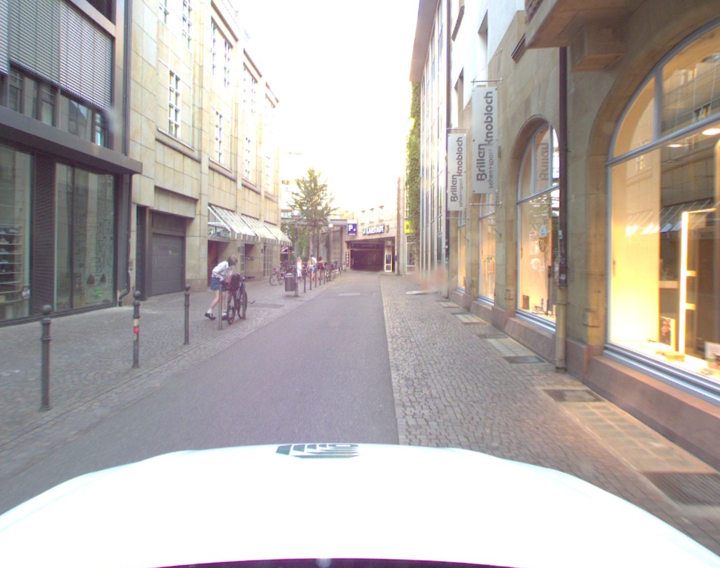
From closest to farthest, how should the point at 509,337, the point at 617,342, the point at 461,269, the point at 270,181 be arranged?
the point at 617,342 → the point at 509,337 → the point at 461,269 → the point at 270,181

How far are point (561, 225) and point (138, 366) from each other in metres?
5.95

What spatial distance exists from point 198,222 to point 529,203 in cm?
1464

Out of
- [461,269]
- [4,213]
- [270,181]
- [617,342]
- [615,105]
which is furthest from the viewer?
[270,181]

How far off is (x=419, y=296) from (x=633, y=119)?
1361 cm

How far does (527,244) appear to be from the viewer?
10.0 m

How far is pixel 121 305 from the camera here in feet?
46.1

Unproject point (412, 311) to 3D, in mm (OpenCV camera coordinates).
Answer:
(1347, 723, 13934)

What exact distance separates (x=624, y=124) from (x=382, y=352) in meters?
4.46

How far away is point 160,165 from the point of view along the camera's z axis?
1658cm

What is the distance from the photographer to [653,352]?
547cm

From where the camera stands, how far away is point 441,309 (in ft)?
47.8

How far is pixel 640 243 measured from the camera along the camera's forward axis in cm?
616

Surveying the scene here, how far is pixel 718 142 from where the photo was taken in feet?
14.9

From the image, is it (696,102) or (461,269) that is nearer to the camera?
(696,102)

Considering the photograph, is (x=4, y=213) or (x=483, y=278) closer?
(x=4, y=213)

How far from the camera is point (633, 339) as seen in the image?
6.23 meters

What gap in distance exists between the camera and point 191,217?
20102 millimetres

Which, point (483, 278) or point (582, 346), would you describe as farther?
point (483, 278)

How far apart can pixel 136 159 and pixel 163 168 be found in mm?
2102

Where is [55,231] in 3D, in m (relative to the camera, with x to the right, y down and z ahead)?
(-7.26, -1.24, 11.20)

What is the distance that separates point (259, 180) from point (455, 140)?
18.9 metres

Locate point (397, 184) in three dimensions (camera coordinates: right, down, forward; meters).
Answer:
(2.88, -8.22, 41.84)
